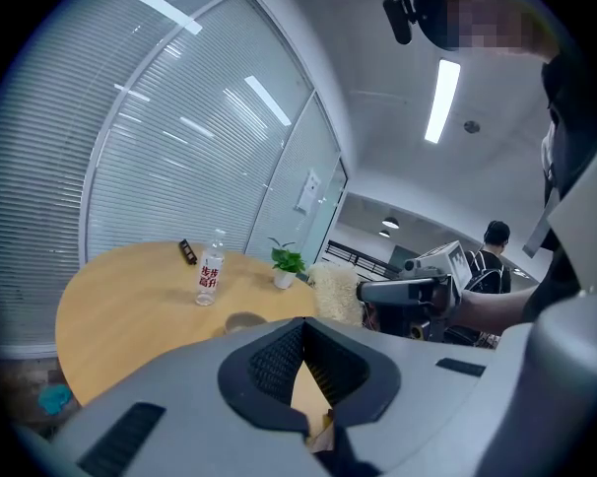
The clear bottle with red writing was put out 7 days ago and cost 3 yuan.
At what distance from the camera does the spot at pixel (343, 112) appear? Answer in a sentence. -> From the viewpoint of this photo, the spot at pixel (343, 112) is 157.1 cm away.
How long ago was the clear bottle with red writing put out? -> 7 days ago
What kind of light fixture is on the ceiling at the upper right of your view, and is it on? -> It is a long, straight light fixture, and it is switched on.
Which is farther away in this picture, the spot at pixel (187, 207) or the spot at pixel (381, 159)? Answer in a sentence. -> Of the spot at pixel (187, 207) and the spot at pixel (381, 159), the one with the larger depth is the spot at pixel (381, 159).
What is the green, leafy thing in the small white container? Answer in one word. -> Plant
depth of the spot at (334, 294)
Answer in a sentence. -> Looking through the camera, the spot at (334, 294) is about 17.0 cm away.
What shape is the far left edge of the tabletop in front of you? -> The far left edge of the tabletop is rounded.
